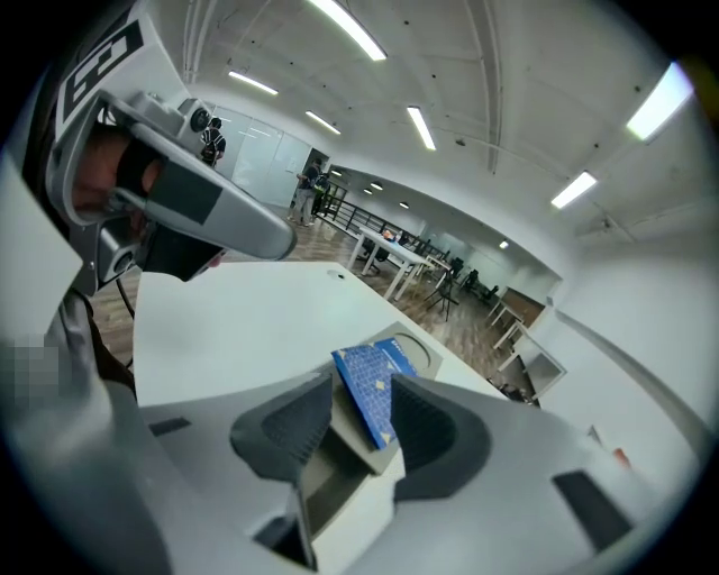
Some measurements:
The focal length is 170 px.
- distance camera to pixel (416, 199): 471.3 centimetres
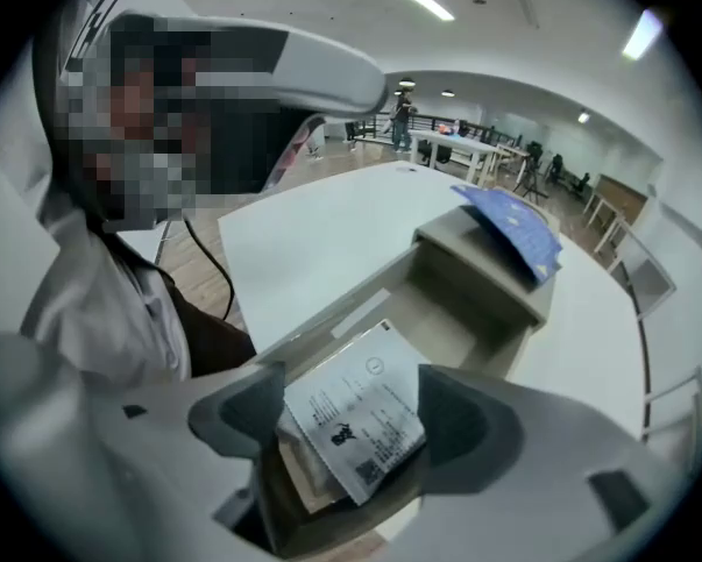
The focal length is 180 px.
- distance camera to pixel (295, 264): 20.7 centimetres
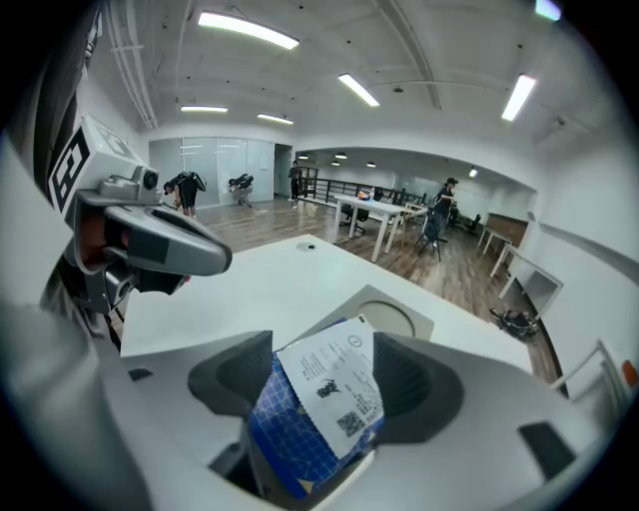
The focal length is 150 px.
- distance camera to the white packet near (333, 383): 8.6 centimetres
